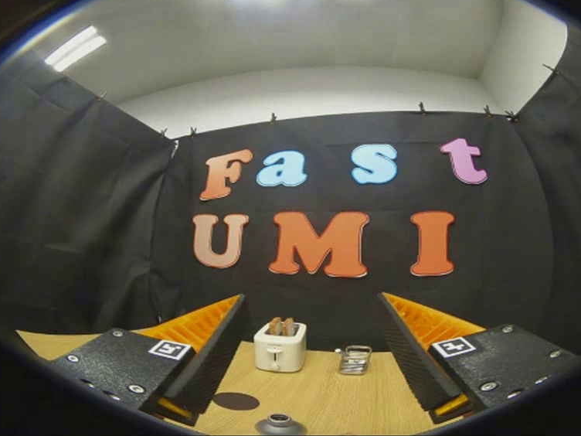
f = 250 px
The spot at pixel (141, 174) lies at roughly 110 cm from the camera.
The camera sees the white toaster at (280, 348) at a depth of 63 cm.
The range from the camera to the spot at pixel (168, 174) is 122 cm.
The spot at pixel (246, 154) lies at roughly 115 cm from the camera.
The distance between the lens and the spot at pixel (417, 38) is 139 cm.
